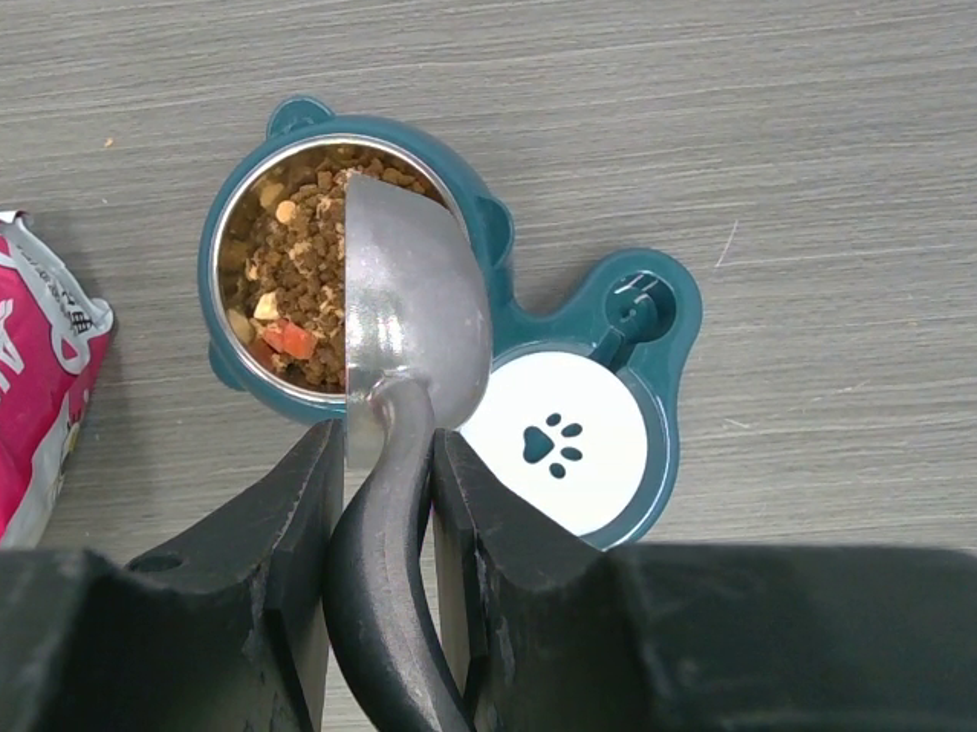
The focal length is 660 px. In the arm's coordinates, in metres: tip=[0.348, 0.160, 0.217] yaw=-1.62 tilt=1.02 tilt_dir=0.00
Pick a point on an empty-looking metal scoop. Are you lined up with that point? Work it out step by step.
Empty-looking metal scoop: pixel (418, 343)
Spot straight below the gripper: (383, 441)
Error right in the image ~ 0.007 m
Error up in the image ~ 0.025 m
Image right, in the arm's axes = (cos(yaw), sin(yaw)) = (cos(-1.62), sin(-1.62)) = (-0.049, -0.999)
Image up, in the arm's axes = (-sin(yaw), cos(yaw)) = (0.999, -0.049)
Move = error right * image right + error up * image up = 0.007 * (-0.049, -0.999) + 0.025 * (0.999, -0.049) = (0.025, -0.008) m
New position = tip + move = (0.348, 0.160) + (0.025, -0.008) = (0.373, 0.152) m
Distance to move = sqrt(0.025**2 + (-0.008)**2) = 0.026 m
Lined up (within 0.02 m)? 0.026 >= 0.02, so no
